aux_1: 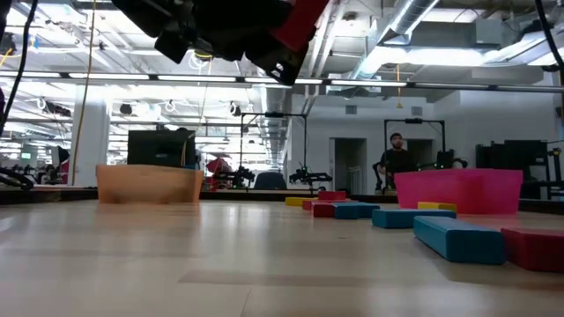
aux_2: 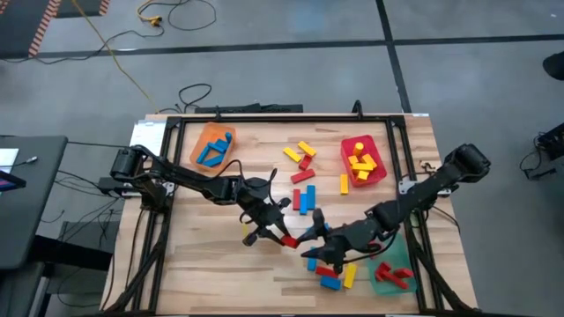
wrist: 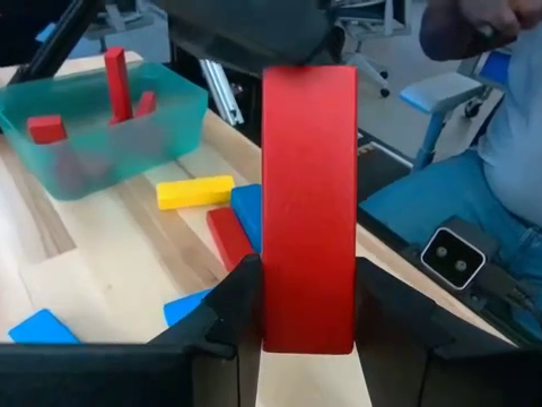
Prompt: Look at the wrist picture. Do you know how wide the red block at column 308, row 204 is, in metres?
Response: 0.024 meters.

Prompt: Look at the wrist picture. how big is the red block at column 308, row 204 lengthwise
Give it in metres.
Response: 0.074 meters.

